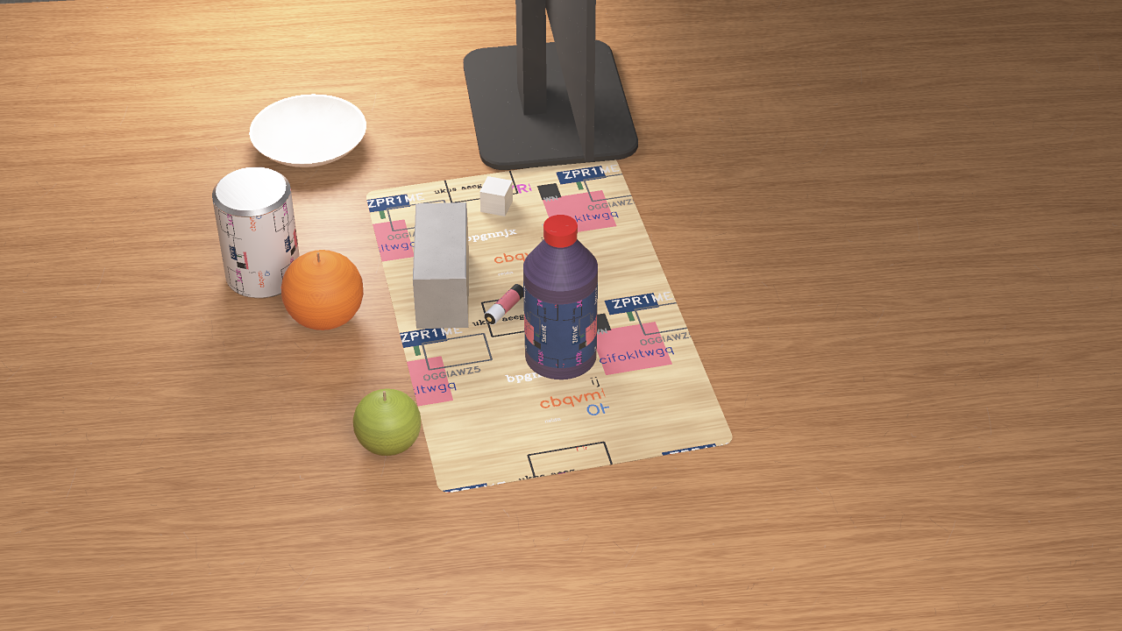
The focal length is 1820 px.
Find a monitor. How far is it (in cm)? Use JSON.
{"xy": [537, 98], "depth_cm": 196.8}
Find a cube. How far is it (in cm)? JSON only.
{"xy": [496, 195], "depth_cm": 185.1}
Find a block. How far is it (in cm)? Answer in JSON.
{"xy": [441, 265], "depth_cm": 171.1}
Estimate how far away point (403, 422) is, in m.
1.59
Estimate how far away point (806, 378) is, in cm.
169.1
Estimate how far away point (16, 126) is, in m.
1.98
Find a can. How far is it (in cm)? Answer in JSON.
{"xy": [255, 230], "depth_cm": 171.2}
